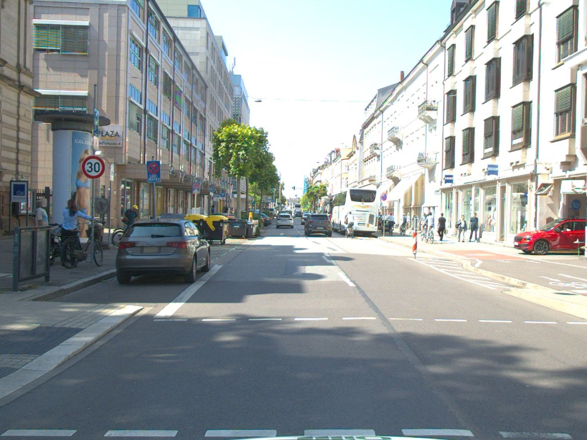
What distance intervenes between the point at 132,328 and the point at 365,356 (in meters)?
3.56

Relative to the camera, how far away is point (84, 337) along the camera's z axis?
24.4ft

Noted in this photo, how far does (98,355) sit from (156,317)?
246 cm

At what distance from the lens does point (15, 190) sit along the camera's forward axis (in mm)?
26192

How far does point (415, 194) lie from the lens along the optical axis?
5653 cm

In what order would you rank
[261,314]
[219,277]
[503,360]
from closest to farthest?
[503,360], [261,314], [219,277]

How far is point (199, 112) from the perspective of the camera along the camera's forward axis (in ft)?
240

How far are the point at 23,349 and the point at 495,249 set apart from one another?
86.7 ft

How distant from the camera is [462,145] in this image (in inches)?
1619

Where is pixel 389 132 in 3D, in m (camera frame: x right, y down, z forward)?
(10.50, -9.11, 64.64)

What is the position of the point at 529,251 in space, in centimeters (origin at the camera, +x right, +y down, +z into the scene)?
(1105, 142, 2738)

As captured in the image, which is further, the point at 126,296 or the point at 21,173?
the point at 21,173

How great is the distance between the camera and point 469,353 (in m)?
6.66

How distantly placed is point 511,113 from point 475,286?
21.3 metres

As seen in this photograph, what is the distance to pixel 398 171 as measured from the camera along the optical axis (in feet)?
210

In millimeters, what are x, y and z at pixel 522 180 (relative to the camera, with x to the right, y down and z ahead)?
(11825, -1947, 30137)

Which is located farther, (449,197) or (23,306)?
(449,197)

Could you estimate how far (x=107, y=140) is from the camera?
39675mm

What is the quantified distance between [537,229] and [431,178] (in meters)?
21.3

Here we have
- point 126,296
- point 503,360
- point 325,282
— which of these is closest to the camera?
point 503,360

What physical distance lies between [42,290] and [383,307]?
6.44 m

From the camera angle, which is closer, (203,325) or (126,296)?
(203,325)

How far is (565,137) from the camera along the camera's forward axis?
25.9 m
